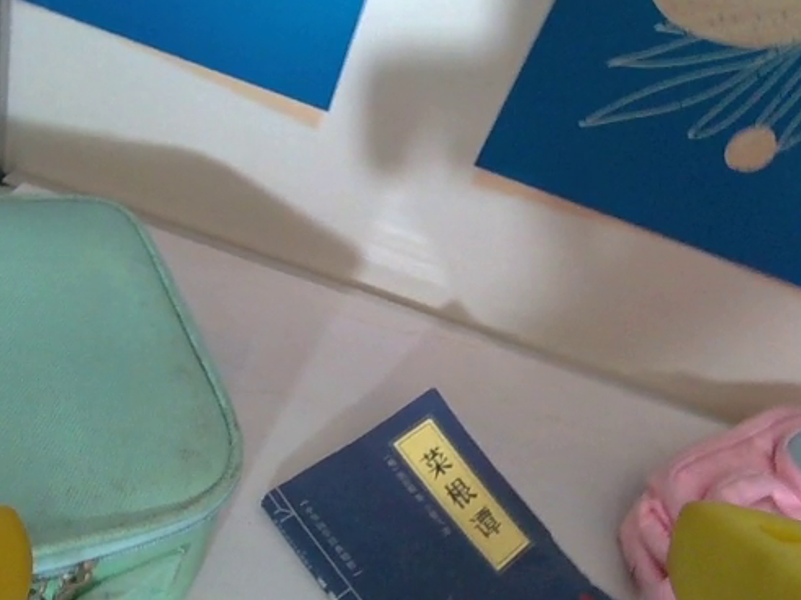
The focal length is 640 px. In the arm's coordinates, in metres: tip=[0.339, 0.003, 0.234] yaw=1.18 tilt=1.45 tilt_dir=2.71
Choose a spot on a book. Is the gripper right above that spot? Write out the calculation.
Book: at (446, 576)
Where the gripper would land: below the image
Error right in the image ~ 0.128 m
Error up in the image ~ 0.141 m
Image right, in the arm's axes = (cos(yaw), sin(yaw)) = (cos(1.18), sin(1.18)) = (0.381, 0.925)
Image up, in the arm's axes = (-sin(yaw), cos(yaw)) = (-0.925, 0.381)
Move = error right * image right + error up * image up = 0.128 * (0.381, 0.925) + 0.141 * (-0.925, 0.381) = (-0.082, 0.172) m
New position = tip + move = (0.339, 0.003) + (-0.082, 0.172) = (0.257, 0.175) m
Distance to move = sqrt((-0.082)**2 + 0.172**2) = 0.191 m
Lined up (within 0.02 m)? 0.191 >= 0.02, so no
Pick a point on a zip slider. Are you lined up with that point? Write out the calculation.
Zip slider: at (51, 594)
Where the gripper would land: below the image
Error right in the image ~ -0.054 m
Error up in the image ~ 0.063 m
Image right, in the arm's axes = (cos(yaw), sin(yaw)) = (cos(1.18), sin(1.18)) = (0.381, 0.925)
Image up, in the arm's axes = (-sin(yaw), cos(yaw)) = (-0.925, 0.381)
Move = error right * image right + error up * image up = -0.054 * (0.381, 0.925) + 0.063 * (-0.925, 0.381) = (-0.079, -0.026) m
New position = tip + move = (0.339, 0.003) + (-0.079, -0.026) = (0.260, -0.023) m
Distance to move = sqrt((-0.079)**2 + (-0.026)**2) = 0.083 m
Lined up (within 0.02 m)? 0.083 >= 0.02, so no
